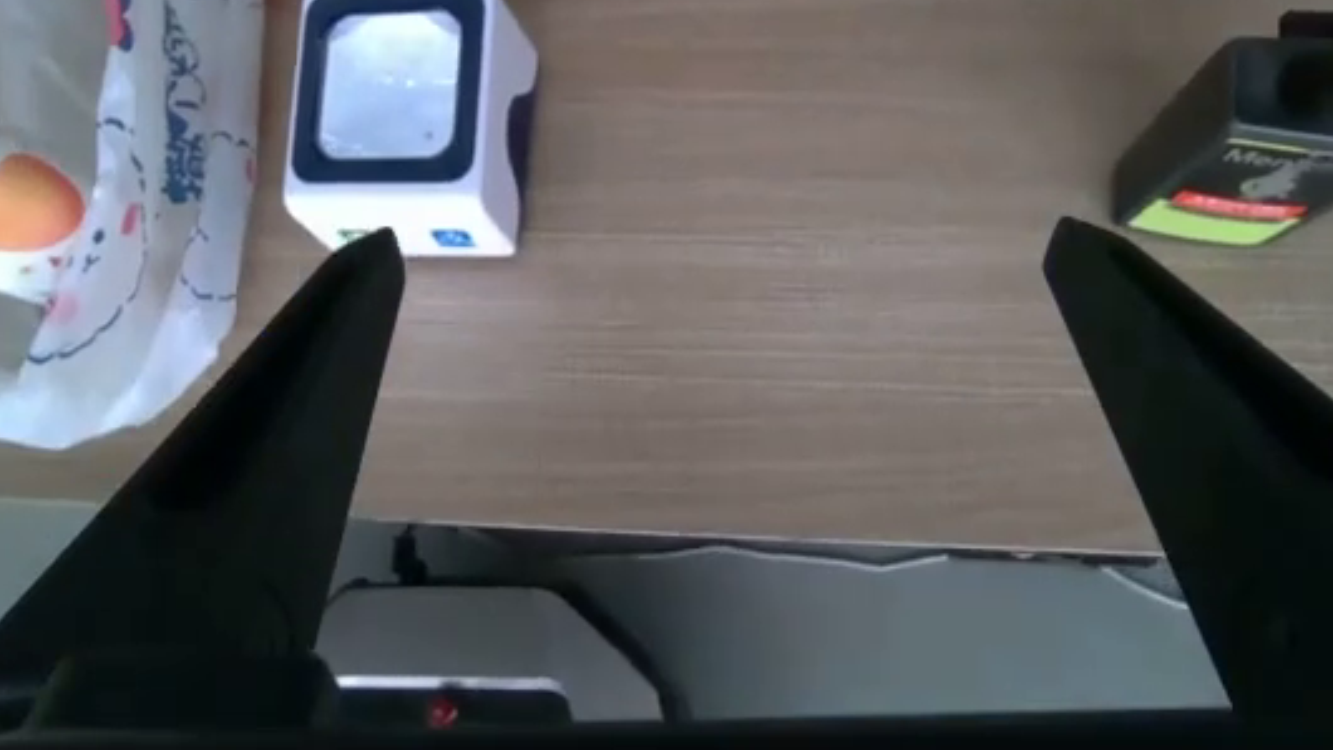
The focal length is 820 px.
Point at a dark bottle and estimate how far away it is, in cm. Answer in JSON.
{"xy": [1294, 122], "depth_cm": 25.2}
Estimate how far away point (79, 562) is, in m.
0.068
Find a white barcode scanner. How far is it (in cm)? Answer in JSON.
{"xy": [416, 66], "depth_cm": 35.7}
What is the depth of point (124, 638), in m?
0.063
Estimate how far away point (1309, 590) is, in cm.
7.0
